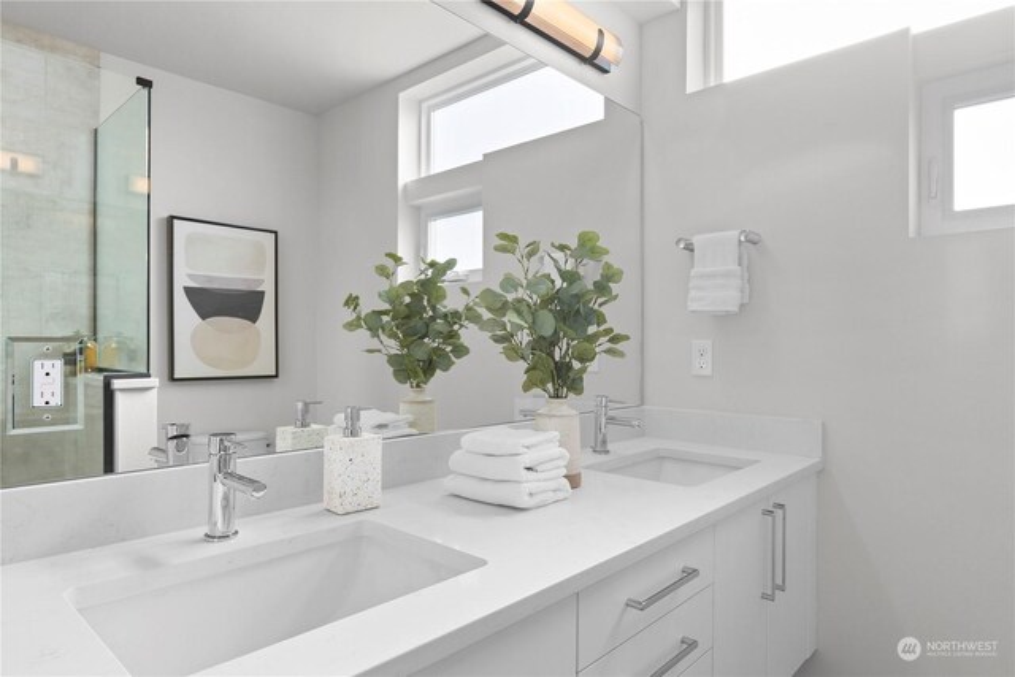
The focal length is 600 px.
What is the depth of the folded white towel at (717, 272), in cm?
183.1
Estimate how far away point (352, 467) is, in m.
1.109
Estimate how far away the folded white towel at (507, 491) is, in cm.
119.1
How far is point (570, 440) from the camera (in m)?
1.404
